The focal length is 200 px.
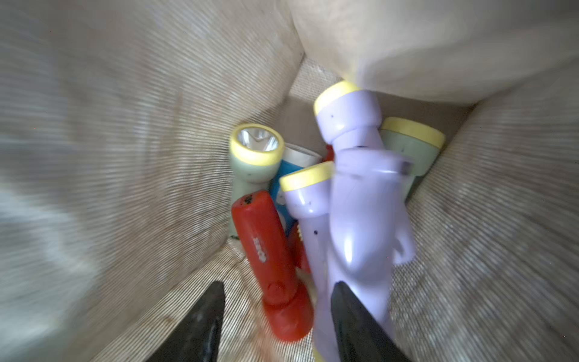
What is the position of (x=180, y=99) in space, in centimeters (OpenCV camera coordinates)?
(-5.3, -3.8, 10.6)

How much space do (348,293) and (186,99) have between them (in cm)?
11.7

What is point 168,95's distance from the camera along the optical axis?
99 millimetres

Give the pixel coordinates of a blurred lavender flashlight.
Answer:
(361,234)

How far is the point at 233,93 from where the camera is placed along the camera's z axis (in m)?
0.134

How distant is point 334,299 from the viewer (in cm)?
9.2

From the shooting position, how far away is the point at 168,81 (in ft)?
0.313

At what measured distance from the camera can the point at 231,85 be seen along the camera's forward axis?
0.128 meters

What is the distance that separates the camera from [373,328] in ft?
0.215

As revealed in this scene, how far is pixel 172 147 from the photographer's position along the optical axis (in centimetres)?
11.8

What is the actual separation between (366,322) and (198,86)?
4.91 inches

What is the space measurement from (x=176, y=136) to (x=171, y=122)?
0.40 inches

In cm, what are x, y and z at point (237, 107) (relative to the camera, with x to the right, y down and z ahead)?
(-3.2, -4.7, 14.5)

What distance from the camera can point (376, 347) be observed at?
59 mm
